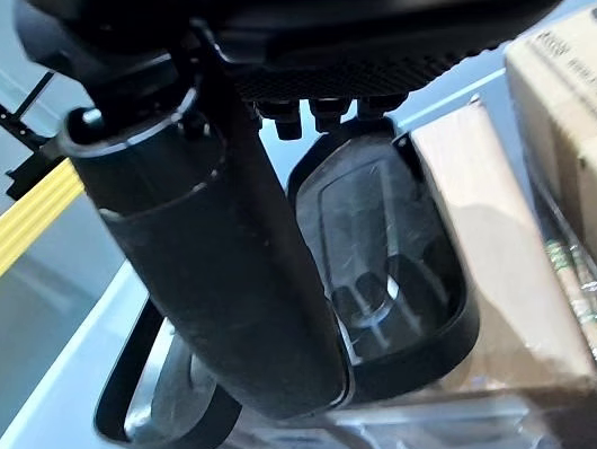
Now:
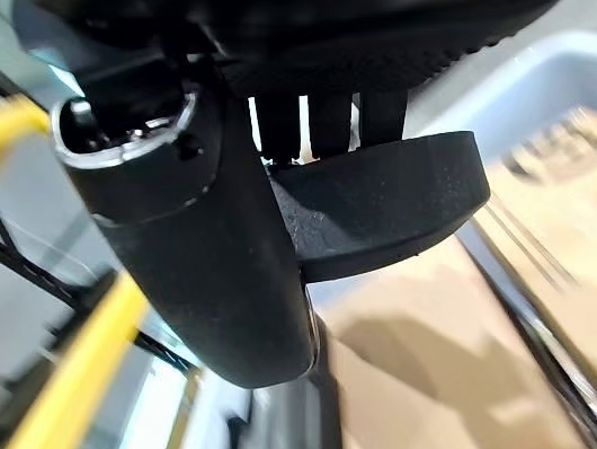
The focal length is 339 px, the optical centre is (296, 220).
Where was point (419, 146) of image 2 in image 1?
moved
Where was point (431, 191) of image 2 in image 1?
moved
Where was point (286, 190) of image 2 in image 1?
moved
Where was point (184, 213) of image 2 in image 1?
on the gripper
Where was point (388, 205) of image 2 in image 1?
moved
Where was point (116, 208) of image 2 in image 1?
on the gripper
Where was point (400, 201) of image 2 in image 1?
moved
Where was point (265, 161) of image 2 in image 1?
moved
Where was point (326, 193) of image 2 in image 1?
moved
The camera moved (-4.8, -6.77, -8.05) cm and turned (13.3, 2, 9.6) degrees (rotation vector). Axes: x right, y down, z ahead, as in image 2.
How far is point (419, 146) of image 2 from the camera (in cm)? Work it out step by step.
Match in image 1: it moved, so can't triangulate
Estimated depth ≈ 8.7 cm
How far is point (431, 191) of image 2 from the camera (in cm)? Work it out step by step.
Match in image 1: it moved, so can't triangulate
Estimated depth ≈ 8.4 cm
